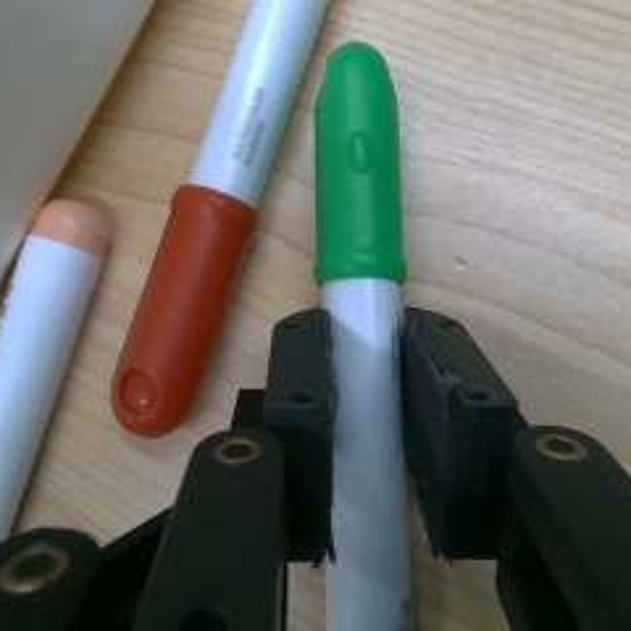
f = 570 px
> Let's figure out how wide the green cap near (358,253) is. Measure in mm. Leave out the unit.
13
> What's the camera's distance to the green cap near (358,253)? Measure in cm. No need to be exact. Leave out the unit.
9
